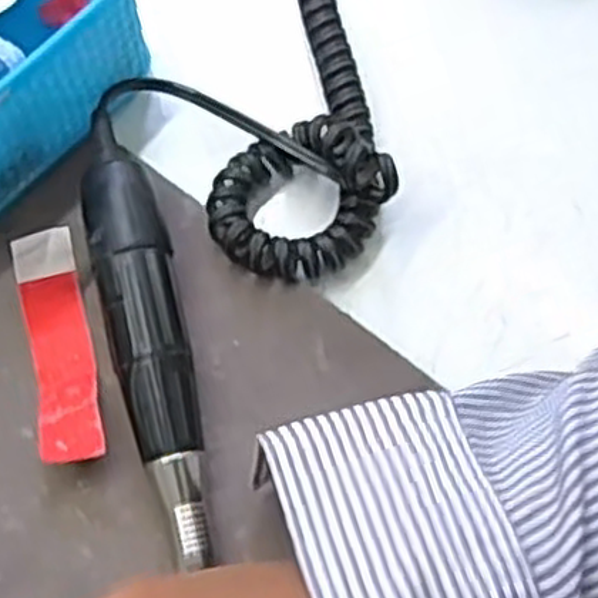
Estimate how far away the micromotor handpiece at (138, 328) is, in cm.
33.0
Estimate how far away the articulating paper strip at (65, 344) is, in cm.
32.8
